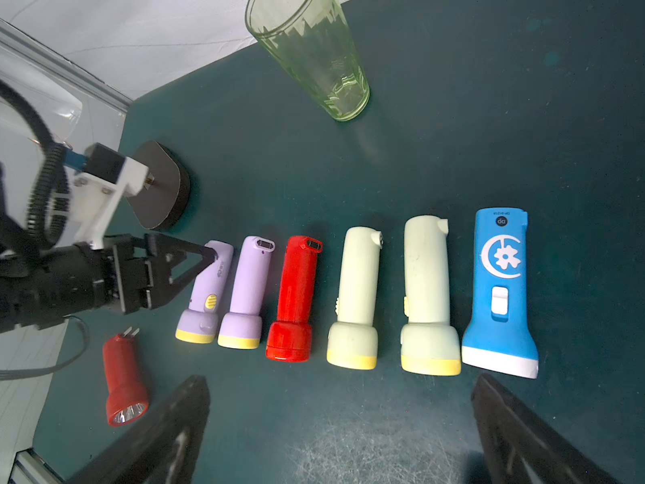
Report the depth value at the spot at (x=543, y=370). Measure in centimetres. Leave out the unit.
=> 20.0
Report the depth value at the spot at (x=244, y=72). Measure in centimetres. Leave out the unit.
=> 49.2
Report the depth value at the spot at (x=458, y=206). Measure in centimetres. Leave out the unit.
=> 25.7
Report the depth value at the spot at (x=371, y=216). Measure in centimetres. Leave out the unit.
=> 30.1
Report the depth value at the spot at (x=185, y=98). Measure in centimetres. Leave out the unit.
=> 58.0
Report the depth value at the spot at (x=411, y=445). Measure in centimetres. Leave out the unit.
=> 23.3
